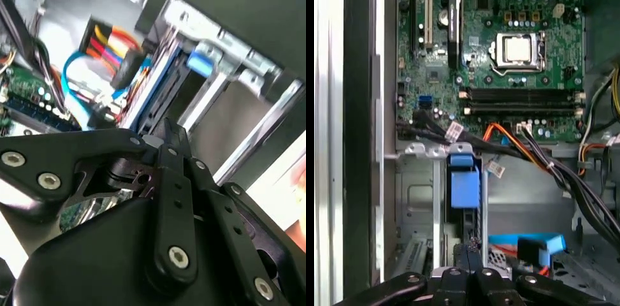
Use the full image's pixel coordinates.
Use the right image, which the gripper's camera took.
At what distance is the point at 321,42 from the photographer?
338 mm

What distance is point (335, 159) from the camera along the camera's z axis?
339mm

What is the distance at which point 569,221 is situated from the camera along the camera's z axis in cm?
35.8

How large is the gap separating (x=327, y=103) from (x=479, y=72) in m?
0.215

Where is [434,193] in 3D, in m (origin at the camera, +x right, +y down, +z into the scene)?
(-0.025, 0.031, 0.192)

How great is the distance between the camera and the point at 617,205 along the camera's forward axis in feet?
1.125

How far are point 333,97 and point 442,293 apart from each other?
0.330m

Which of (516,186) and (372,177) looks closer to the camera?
(372,177)

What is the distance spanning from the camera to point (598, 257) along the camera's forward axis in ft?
1.020

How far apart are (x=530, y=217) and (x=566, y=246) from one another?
0.065 meters

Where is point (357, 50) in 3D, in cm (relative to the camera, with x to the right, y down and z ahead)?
(-7.5, -7.0, 16.9)

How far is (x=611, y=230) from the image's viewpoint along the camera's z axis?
23.0cm

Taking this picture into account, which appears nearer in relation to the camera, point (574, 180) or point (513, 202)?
point (574, 180)

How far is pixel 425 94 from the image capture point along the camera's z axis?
0.328 metres

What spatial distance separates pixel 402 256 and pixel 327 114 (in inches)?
8.56

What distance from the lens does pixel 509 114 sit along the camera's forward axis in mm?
323

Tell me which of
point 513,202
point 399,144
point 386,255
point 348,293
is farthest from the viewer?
point 513,202
